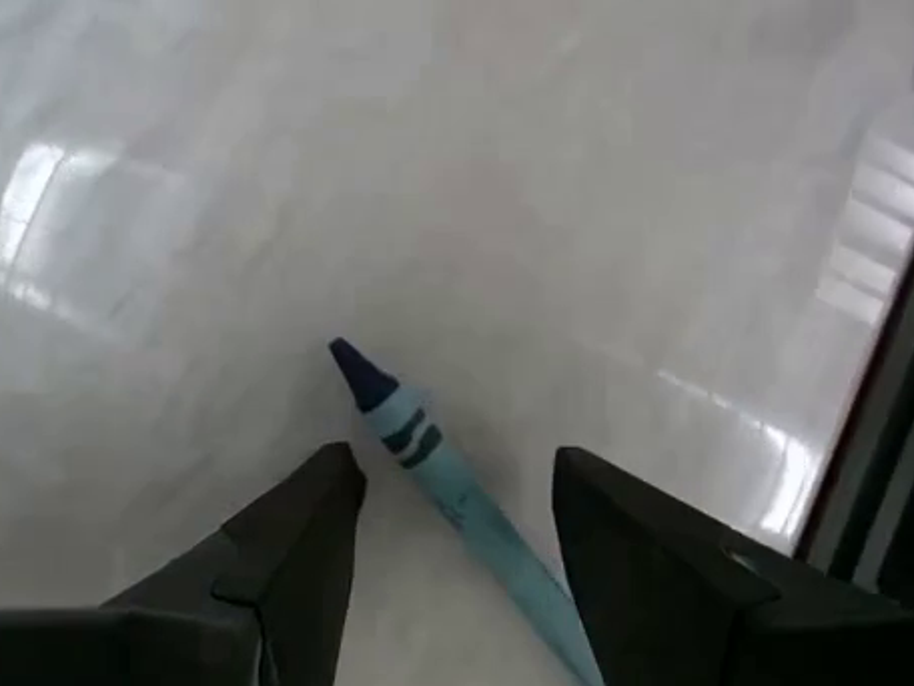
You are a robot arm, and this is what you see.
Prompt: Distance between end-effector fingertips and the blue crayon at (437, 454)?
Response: Approximately 0.5 cm.

